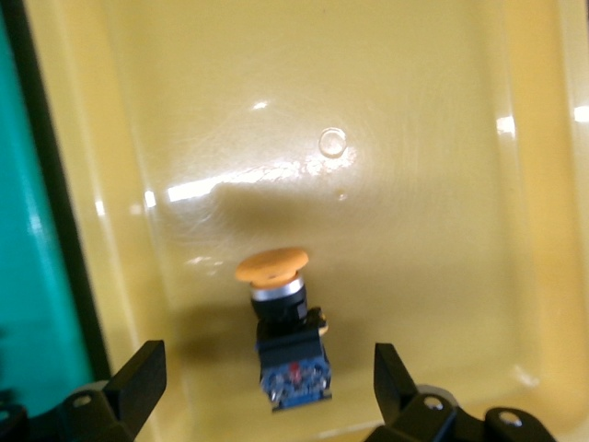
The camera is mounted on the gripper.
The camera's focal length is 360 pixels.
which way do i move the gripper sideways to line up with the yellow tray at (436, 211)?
right
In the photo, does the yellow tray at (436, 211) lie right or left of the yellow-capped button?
right
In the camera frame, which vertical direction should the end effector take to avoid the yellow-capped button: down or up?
down
